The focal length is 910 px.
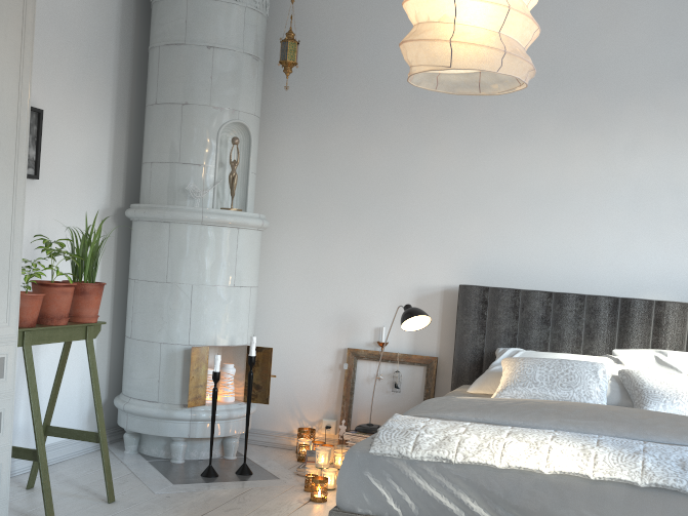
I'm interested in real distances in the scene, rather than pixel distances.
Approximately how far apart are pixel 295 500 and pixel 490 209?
1911mm

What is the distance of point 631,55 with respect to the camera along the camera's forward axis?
4.78 m

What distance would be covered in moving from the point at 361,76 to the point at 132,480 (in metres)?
2.54

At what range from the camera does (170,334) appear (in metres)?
4.73

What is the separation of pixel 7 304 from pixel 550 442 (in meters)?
1.87

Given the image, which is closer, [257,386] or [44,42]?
[44,42]

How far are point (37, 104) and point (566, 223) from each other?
274 centimetres

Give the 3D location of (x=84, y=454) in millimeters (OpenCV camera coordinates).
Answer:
(-1374, 1043, 4802)

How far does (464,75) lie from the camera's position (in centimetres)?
238

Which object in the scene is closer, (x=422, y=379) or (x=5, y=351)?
(x=5, y=351)

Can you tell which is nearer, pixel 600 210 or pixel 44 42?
pixel 44 42

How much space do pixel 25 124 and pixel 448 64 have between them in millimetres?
1696

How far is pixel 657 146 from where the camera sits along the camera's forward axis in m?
4.73

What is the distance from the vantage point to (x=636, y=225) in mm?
4752

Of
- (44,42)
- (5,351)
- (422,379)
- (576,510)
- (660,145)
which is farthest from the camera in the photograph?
(422,379)

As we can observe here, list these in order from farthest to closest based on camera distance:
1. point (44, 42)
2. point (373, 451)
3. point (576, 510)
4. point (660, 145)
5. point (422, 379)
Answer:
point (422, 379) > point (660, 145) > point (44, 42) > point (373, 451) > point (576, 510)

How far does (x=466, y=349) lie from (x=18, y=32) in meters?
2.75

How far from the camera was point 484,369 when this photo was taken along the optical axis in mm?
4819

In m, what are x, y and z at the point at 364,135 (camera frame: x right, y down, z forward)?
(0.12, -0.69, 5.23)

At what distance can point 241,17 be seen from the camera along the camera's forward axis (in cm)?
486

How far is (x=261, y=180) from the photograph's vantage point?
17.8 feet

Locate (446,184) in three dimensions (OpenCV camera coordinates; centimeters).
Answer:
(57, -41, 507)

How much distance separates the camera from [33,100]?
14.3 feet
